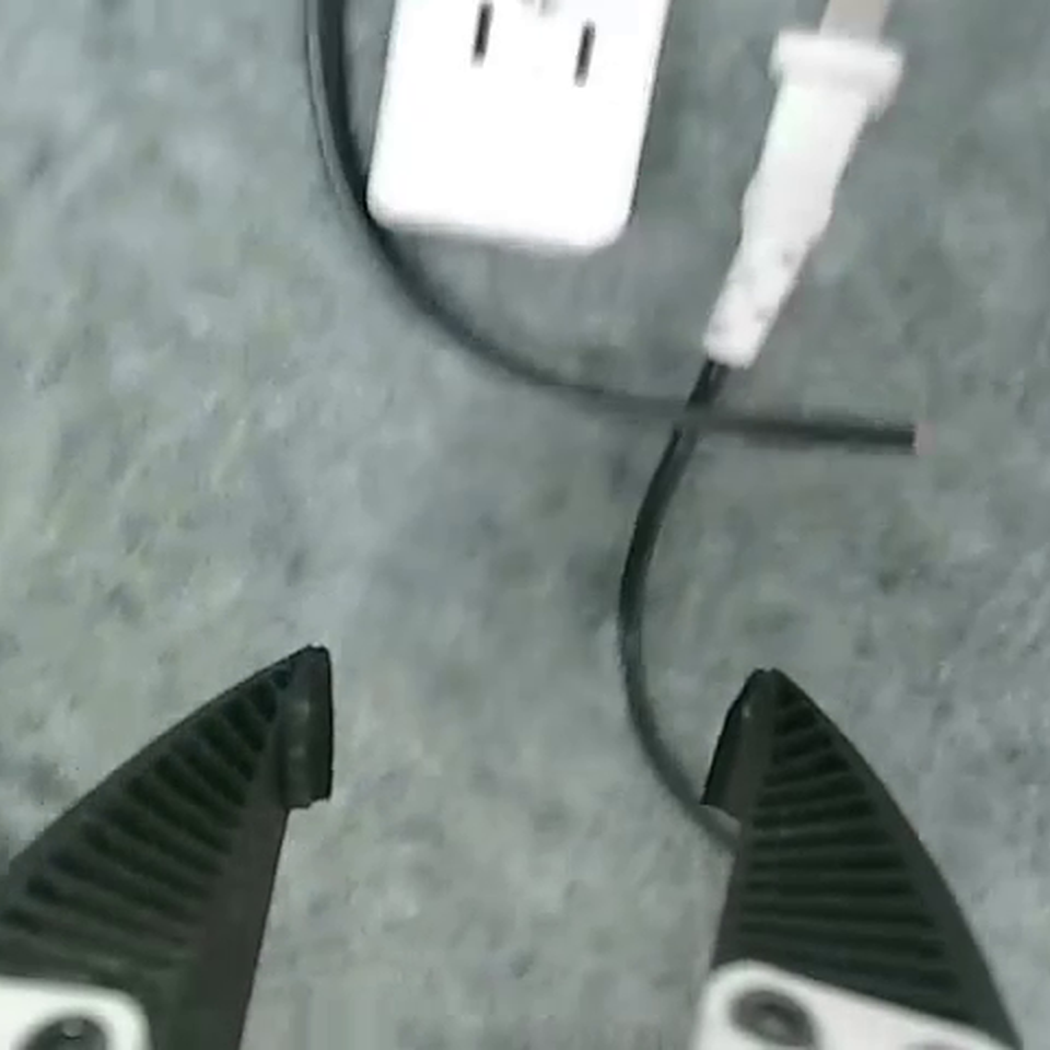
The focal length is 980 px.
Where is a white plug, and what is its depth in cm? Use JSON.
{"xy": [517, 99], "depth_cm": 11.9}
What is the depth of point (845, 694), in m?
0.17
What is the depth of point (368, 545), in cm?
15.2
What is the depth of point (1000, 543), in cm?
16.4
